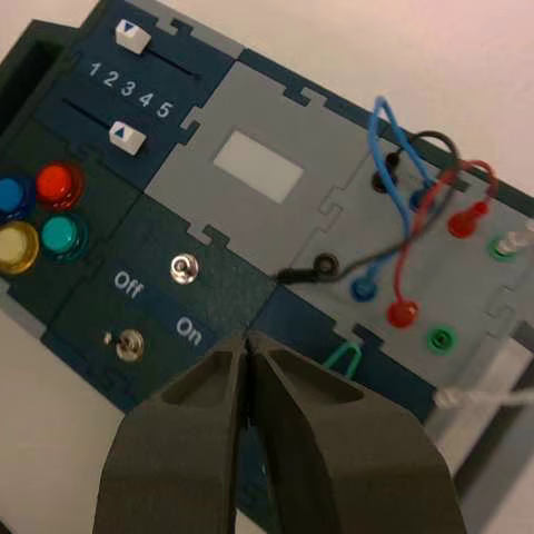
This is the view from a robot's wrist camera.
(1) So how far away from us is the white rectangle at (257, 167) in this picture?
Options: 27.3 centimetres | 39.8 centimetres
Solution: 27.3 centimetres
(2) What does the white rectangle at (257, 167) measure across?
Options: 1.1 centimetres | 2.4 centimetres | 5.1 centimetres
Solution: 2.4 centimetres
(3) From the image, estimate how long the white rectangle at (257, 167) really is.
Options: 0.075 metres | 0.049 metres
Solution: 0.049 metres
